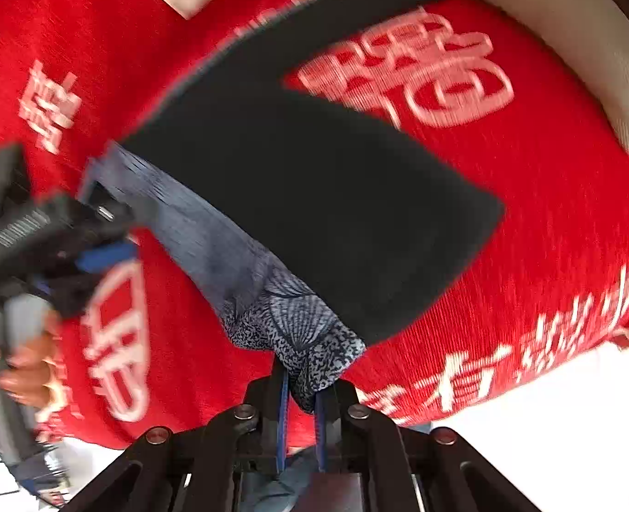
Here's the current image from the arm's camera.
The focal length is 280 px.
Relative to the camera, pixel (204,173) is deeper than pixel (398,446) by 14.4 cm.
